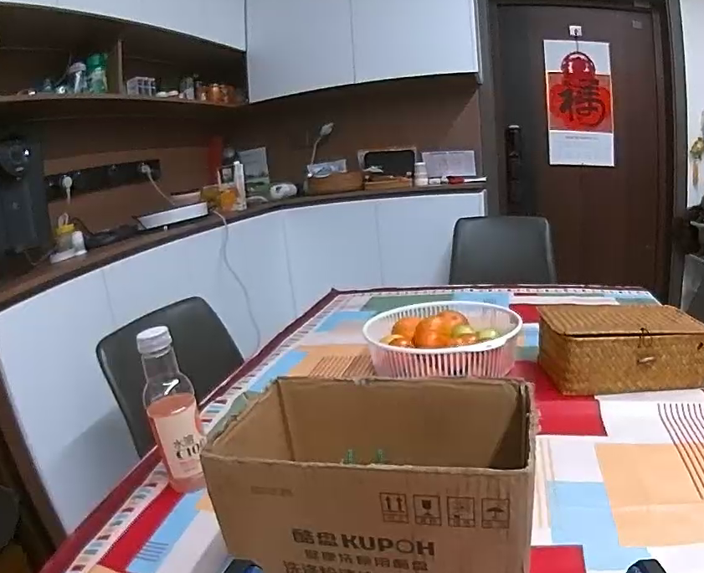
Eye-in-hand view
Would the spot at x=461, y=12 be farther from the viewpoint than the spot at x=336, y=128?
no

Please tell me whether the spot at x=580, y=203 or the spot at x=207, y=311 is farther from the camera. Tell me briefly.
The spot at x=580, y=203 is farther.

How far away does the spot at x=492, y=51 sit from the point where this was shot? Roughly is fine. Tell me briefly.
Roughly 2.3 meters from the viewpoint.

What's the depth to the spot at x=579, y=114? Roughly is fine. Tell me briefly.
Its depth is about 2.3 meters.

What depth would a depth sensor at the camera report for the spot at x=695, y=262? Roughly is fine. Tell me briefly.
Looks like 2.1 meters.

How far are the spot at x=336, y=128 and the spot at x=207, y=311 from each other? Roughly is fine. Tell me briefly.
It's about 1.5 meters.

